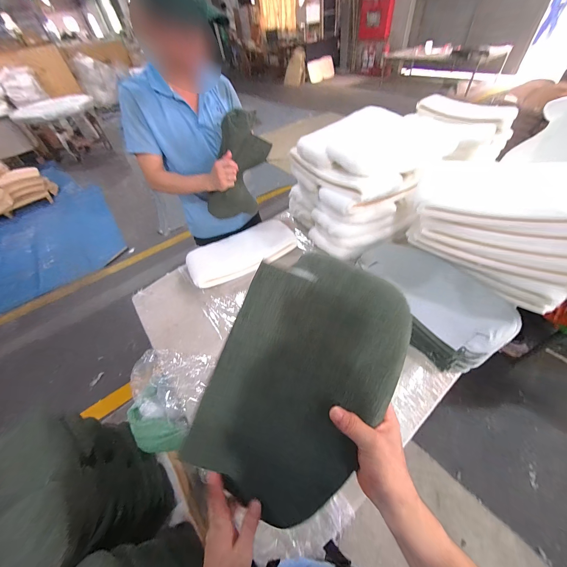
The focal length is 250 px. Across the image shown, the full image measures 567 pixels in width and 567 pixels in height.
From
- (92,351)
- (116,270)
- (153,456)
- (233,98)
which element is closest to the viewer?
(233,98)

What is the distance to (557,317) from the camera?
1114 millimetres

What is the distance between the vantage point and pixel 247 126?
0.827 meters

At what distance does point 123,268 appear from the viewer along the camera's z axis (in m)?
2.396

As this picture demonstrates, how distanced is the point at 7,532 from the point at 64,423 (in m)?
0.257

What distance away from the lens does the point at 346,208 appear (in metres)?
0.844

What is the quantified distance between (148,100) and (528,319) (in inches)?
80.33

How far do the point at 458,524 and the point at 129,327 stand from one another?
6.959 feet

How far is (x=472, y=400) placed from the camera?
1.279m

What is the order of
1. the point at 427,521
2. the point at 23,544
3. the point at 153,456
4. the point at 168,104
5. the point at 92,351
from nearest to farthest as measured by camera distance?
1. the point at 427,521
2. the point at 23,544
3. the point at 168,104
4. the point at 153,456
5. the point at 92,351

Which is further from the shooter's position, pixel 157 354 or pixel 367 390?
pixel 157 354

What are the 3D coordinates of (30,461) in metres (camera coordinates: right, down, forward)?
(-0.746, 0.523, 0.723)

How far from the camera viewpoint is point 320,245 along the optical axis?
1055mm

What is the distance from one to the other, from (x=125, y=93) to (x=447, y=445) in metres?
2.023

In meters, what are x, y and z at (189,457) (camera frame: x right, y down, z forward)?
(-0.153, 0.283, 0.400)

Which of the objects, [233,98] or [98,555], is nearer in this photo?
[98,555]

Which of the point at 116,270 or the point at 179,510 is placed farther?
the point at 116,270

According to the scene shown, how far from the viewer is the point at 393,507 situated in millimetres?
289

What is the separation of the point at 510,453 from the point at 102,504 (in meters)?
1.663

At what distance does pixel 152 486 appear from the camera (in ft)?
3.230

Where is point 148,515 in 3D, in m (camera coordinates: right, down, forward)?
(-0.504, 0.866, 0.917)

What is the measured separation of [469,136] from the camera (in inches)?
46.51

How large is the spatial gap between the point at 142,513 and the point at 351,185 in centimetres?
136.2
